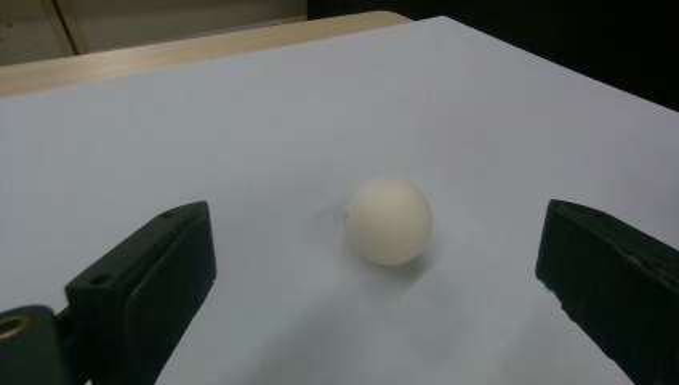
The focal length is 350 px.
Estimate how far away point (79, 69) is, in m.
0.299
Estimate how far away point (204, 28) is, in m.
1.403
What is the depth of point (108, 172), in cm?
19.0
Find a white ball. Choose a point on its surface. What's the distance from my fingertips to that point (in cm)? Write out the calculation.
Where the fingertips would meet: at (369, 215), depth ≈ 11.4 cm
White ball: at (388, 217), depth ≈ 14.5 cm
Forward = object depth - fingertip depth = 14.5 - 11.4 = 3.1 cm
Right of the fingertips ≈ 1.1 cm
Down from the fingertips ≈ 0.3 cm
Total distance = sqrt(forward^2 + right^2 + down^2) = sqrt(3.1^2 + 1.1^2 + 0.3^2) = 3.3 cm
